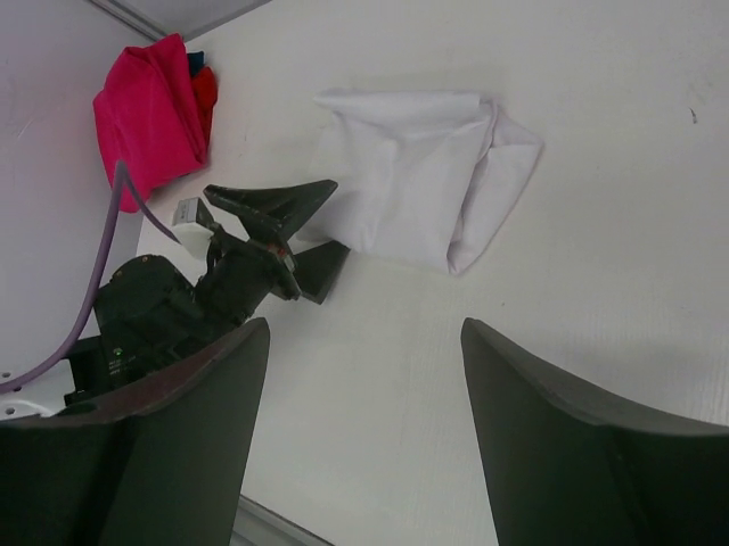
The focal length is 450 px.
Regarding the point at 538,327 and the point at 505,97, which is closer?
the point at 538,327

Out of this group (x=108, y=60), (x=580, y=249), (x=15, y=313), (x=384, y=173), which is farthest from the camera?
(x=108, y=60)

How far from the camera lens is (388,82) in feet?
1.700

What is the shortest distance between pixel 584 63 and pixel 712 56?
3.58 inches

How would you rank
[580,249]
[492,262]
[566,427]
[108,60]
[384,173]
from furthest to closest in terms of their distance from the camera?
1. [108,60]
2. [384,173]
3. [492,262]
4. [580,249]
5. [566,427]

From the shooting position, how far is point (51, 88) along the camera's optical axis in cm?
74.0

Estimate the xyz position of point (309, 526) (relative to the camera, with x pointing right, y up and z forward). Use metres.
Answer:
(-0.060, -0.263, 0.470)

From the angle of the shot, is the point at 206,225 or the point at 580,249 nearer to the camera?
the point at 580,249

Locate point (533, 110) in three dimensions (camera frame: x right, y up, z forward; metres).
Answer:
(0.155, 0.156, 0.408)

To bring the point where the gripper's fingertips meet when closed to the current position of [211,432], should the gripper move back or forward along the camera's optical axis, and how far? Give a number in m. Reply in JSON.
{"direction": "back", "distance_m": 0.052}

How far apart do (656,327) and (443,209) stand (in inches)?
8.24

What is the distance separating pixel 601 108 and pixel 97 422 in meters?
0.425

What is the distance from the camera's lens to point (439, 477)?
39.6 centimetres

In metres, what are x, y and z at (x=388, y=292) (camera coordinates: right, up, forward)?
(0.024, -0.014, 0.464)

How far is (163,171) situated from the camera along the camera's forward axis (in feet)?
2.293

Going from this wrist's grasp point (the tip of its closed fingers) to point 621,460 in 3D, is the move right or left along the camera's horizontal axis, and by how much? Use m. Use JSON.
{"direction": "right", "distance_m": 0.034}

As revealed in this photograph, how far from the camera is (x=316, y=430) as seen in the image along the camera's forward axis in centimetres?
48.6

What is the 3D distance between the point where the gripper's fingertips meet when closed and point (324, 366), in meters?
0.359

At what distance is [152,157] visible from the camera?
2.271 ft

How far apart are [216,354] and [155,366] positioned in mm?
281

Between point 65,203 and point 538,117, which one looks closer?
point 538,117

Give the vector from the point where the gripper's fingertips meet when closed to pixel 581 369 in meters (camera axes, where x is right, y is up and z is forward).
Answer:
(0.170, -0.053, 0.196)

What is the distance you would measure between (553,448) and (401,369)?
36.6 centimetres

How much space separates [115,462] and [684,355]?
359 mm

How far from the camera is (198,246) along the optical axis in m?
0.470

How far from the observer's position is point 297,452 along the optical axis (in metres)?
0.496

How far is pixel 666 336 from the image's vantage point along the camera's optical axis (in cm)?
31.7
